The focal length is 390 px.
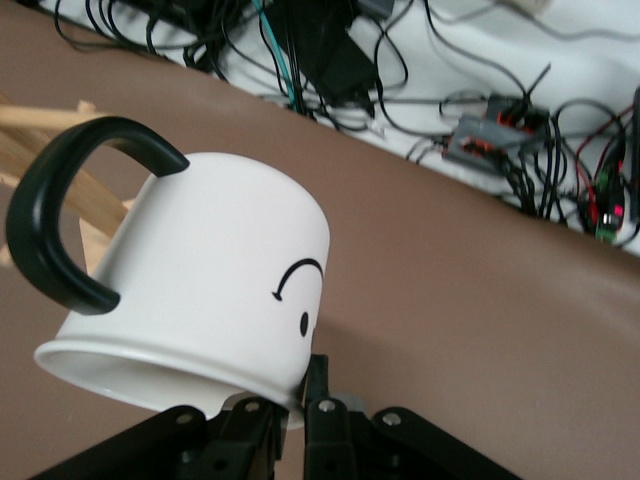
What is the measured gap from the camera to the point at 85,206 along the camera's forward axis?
28.2cm

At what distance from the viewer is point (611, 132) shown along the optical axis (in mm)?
605

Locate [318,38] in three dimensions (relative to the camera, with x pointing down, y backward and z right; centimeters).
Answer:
(-29.3, -54.9, -0.7)

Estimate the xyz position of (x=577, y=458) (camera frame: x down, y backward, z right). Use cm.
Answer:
(25.8, -46.2, 30.6)

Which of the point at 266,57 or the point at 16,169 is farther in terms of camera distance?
the point at 266,57

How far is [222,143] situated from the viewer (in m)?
0.53

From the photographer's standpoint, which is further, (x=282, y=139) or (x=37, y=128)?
(x=282, y=139)

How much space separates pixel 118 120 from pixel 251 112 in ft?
1.51

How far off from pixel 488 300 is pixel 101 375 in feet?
1.54

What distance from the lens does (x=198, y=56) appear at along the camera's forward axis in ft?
1.82

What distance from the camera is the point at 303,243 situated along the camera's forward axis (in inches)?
5.55

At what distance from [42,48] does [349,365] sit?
602 millimetres

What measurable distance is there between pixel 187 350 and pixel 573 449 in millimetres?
542

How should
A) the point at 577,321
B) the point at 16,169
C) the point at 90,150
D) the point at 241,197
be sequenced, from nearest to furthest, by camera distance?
the point at 90,150
the point at 241,197
the point at 16,169
the point at 577,321

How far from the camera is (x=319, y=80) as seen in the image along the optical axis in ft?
1.79

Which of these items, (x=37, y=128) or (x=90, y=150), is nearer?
(x=90, y=150)

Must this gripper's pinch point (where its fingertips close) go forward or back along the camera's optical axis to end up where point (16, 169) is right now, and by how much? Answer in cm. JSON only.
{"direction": "forward", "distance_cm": 5.5}

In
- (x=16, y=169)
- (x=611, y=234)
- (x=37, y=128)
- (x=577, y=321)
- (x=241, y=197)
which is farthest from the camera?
(x=611, y=234)

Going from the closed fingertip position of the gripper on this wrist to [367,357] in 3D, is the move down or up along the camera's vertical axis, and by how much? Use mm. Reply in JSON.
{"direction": "down", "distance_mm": 76}

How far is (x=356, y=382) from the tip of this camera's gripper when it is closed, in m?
0.32

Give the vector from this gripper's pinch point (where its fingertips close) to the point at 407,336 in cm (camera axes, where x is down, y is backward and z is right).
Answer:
(5.3, -31.9, 11.5)

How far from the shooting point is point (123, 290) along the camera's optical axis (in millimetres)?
110

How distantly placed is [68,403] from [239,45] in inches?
20.75

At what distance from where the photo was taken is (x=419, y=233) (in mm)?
522

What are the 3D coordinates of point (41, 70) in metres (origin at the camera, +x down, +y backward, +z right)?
(-0.240, -0.531, -0.389)

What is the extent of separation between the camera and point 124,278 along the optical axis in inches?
4.45

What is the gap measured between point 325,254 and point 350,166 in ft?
1.31
